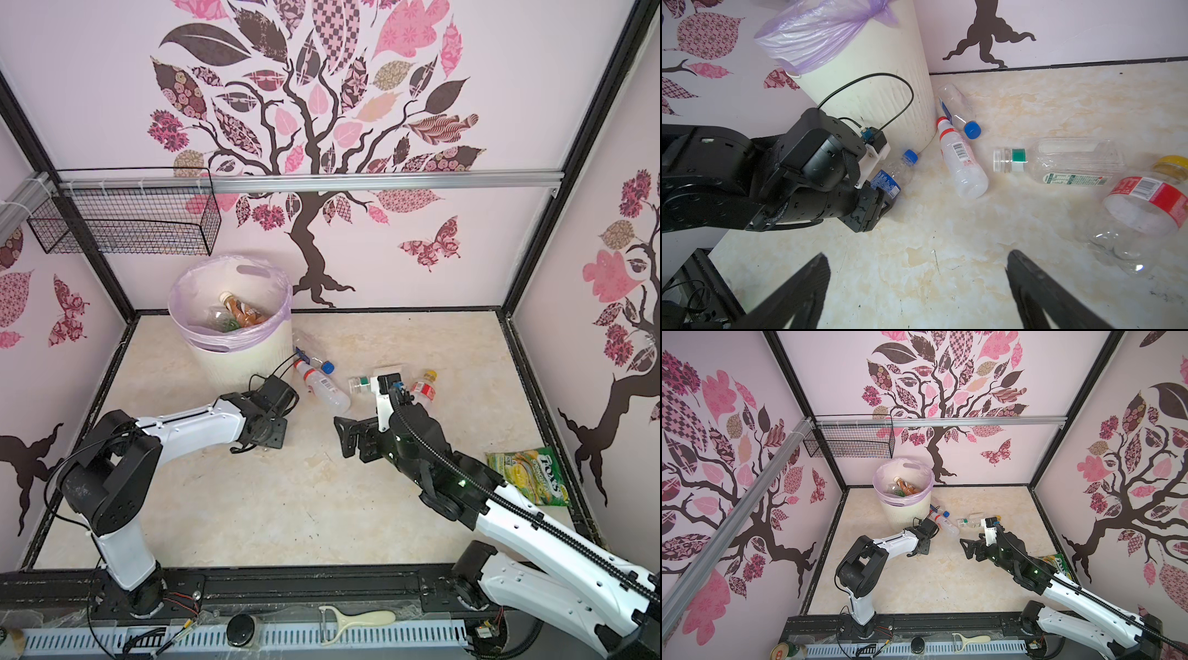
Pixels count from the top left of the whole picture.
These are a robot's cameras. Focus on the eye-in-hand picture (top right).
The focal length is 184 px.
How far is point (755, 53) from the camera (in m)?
0.566
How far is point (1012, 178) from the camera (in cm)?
33.2
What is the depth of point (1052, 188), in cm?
30.1
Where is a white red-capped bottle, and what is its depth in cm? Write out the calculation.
Location: (963, 162)
Opposite edges: (945, 163), (972, 151)
Apparent size = √((972 - 945)² + (163 - 151)²) = 30 px
Actual size ≈ 5.2 cm
Depth = focal length · actual size / apparent size = 184 · 5.2 / 30 = 31.9 cm
